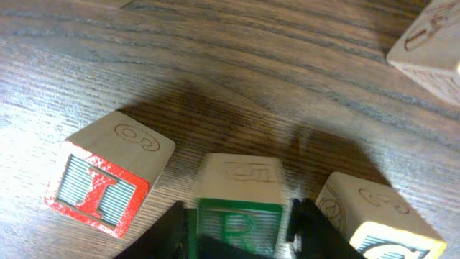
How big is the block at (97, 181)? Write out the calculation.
True span: about 4.1 cm
Edges: (77, 220), (132, 119)
Span in the image = sqrt((132 - 77)^2 + (220 - 119)^2) = 115 px
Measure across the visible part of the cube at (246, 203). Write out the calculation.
True span: about 2.7 cm
Edges: (198, 199), (281, 207)
Span in the image = sqrt((281 - 198)^2 + (207 - 199)^2) = 83 px
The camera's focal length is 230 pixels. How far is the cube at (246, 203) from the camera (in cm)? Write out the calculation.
Distance = focal length * true span / span in the image = 230 * 2.7 / 83 = 7.5 cm
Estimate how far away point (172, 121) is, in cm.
9.8
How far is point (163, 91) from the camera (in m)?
0.093
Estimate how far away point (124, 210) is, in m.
0.078
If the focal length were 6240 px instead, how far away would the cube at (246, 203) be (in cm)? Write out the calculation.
Distance = focal length * true span / span in the image = 6240 * 2.7 / 83 = 203.0 cm
